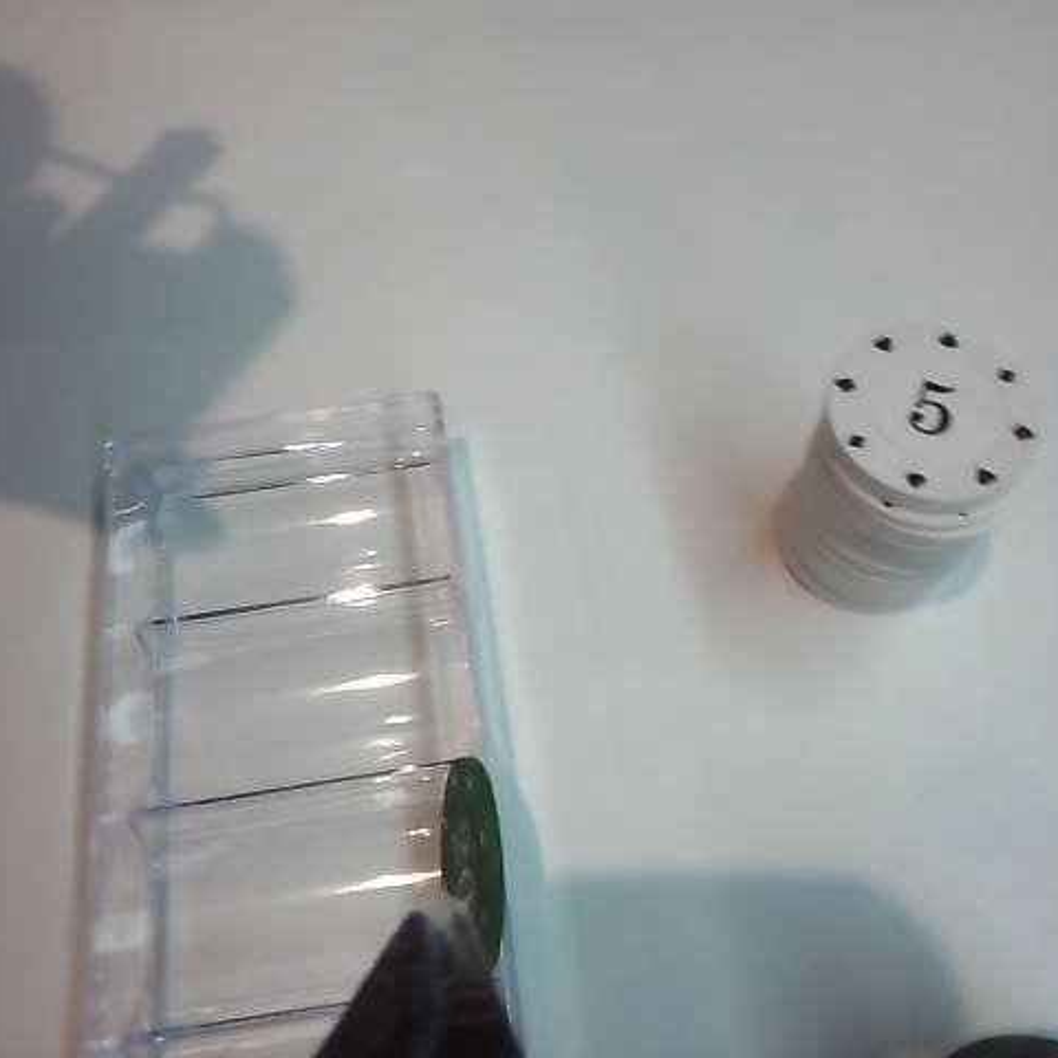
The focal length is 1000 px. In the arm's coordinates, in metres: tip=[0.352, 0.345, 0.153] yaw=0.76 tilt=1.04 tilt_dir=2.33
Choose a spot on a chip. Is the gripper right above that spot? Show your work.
Chip: at (474, 862)
Where the gripper would land: (483, 989)
Offset right in the picture: about -0.002 m
Offset up in the picture: about 0.018 m
Picture right, in the arm's axes = (cos(yaw), sin(yaw)) = (cos(0.76), sin(0.76)) = (0.725, 0.689)
Picture up, in the arm's axes = (-sin(yaw), cos(yaw)) = (-0.689, 0.725)
Move = offset right * picture right + offset up * picture up = -0.002 * (0.725, 0.689) + 0.018 * (-0.689, 0.725) = (-0.014, 0.012) m
Goal = tip + move = (0.352, 0.345) + (-0.014, 0.012) = (0.338, 0.357) m
Distance to move = sqrt((-0.014)^2 + 0.012^2) = 0.018 m
Lined up (within 0.02 m)? 0.018 < 0.02, so yes
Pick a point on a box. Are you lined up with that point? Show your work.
Box: at (276, 598)
Where the gripper would land: (483, 989)
Offset right in the picture: about -0.053 m
Offset up in the picture: about 0.081 m
Picture right, in the arm's axes = (cos(yaw), sin(yaw)) = (cos(0.76), sin(0.76)) = (0.725, 0.689)
Picture up, in the arm's axes = (-sin(yaw), cos(yaw)) = (-0.689, 0.725)
Move = offset right * picture right + offset up * picture up = -0.053 * (0.725, 0.689) + 0.081 * (-0.689, 0.725) = (-0.094, 0.022) m
Goal = tip + move = (0.352, 0.345) + (-0.094, 0.022) = (0.258, 0.367) m
Distance to move = sqrt((-0.094)^2 + 0.022^2) = 0.097 m
Lined up (within 0.02 m)? 0.097 >= 0.02, so no
